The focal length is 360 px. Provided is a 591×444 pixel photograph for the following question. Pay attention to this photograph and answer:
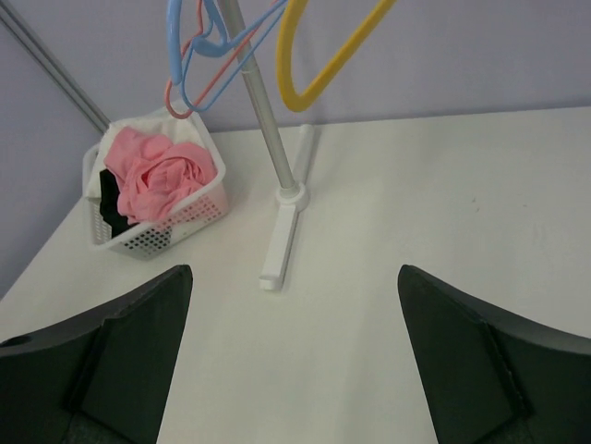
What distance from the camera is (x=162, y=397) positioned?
116 millimetres

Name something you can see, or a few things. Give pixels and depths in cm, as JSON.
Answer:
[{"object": "white perforated plastic basket", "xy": [171, 229], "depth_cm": 63.3}]

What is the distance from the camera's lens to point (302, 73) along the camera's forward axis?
0.69 meters

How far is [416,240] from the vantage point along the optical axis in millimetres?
529

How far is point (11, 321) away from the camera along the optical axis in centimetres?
68.6

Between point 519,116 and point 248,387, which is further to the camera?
point 519,116

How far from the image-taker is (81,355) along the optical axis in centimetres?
7.3

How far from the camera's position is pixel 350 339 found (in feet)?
1.54

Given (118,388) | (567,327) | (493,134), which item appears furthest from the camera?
(493,134)

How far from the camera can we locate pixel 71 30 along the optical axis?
744 mm

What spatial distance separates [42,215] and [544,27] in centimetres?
104.9

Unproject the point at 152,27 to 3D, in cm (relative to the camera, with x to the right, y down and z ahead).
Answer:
(-28.1, -38.1, 68.7)

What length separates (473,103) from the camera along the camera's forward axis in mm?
639

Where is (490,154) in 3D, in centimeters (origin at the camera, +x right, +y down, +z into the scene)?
(31.1, -11.7, 58.3)

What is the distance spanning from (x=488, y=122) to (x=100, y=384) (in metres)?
0.69

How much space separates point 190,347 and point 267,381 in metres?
0.14

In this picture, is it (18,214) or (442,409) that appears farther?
(18,214)

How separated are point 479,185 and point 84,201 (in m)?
0.69
